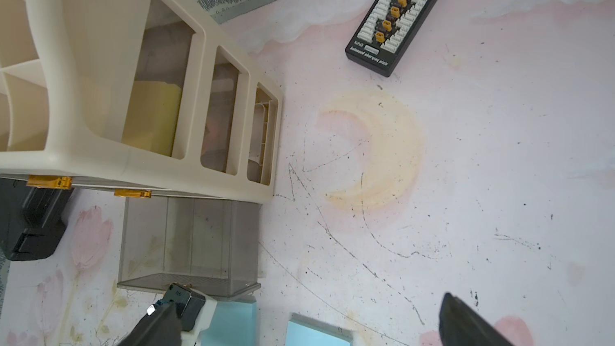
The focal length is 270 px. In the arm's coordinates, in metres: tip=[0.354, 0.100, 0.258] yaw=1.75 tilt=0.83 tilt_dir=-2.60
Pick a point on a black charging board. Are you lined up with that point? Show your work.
Black charging board: pixel (398, 14)
Going straight down, the gripper lands at: (384, 272)
Offset right in the image ≈ 0.040 m
Offset up in the image ≈ 0.293 m
Image right, in the arm's axes = (cos(yaw), sin(yaw)) = (cos(1.75), sin(1.75)) = (-0.178, 0.984)
Image up, in the arm's axes = (-sin(yaw), cos(yaw)) = (-0.984, -0.178)
Move = offset right · image right + offset up · image up = 0.040 · (-0.178, 0.984) + 0.293 · (-0.984, -0.178) = (-0.295, -0.013) m
New position = tip + move = (0.354, 0.100) + (-0.295, -0.013) = (0.059, 0.087) m
Distance to move = √((-0.295)² + (-0.013)²) = 0.295 m
Lined up (within 0.02 m)? 0.295 ≥ 0.02, so no
